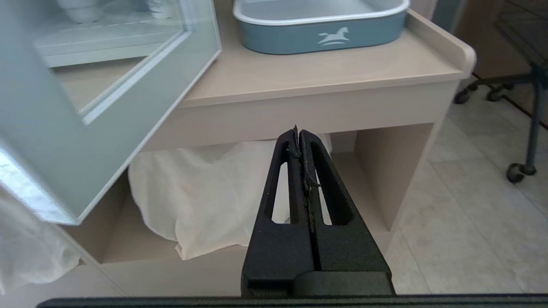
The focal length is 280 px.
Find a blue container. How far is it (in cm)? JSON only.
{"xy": [288, 27], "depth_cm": 48.2}
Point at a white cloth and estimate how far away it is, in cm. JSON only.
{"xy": [39, 258], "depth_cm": 75.2}
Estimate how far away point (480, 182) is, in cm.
135.3
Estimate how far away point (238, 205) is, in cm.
71.4
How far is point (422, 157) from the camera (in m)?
0.571
